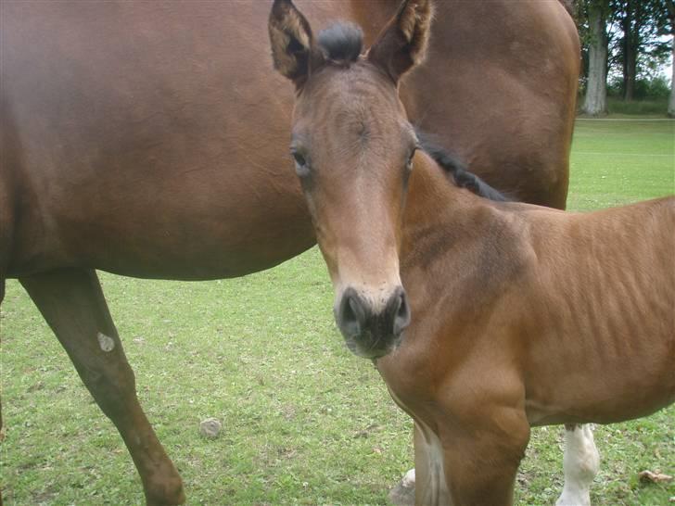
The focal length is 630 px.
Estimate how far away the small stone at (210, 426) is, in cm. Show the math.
Opposite edges: (199, 428), (222, 428)
Physical size ≈ 13.1 cm
Apparent size = 222 - 199 = 23 px
Depth = focal length · physical size / apparent size = 630 · 13.1 / 23 = 358.8 cm
